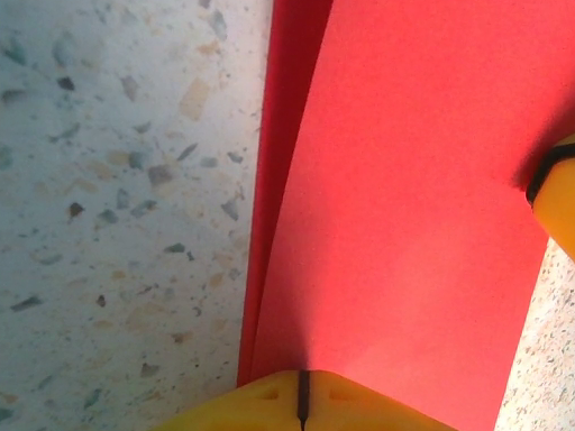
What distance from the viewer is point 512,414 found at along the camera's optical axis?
16.8 cm

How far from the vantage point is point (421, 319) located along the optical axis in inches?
4.11

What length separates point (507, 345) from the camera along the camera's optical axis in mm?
137

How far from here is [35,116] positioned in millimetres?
52

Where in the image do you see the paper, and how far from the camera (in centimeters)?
(410,190), 8.7 centimeters

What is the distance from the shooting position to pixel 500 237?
0.111 metres

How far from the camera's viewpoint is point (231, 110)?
6.4cm

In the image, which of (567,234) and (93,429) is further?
(567,234)

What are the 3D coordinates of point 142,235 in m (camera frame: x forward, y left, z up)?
(0.063, 0.021, -0.003)

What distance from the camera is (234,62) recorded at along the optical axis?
62mm

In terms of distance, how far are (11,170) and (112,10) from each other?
0.022 metres

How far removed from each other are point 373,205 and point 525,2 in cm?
5.0

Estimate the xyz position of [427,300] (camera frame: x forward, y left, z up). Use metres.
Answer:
(0.103, -0.034, -0.020)

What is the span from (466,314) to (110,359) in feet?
0.295

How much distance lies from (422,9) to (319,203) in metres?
0.036

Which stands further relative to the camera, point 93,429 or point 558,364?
point 558,364

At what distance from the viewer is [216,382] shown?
0.262 ft

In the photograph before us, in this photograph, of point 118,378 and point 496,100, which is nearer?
point 118,378
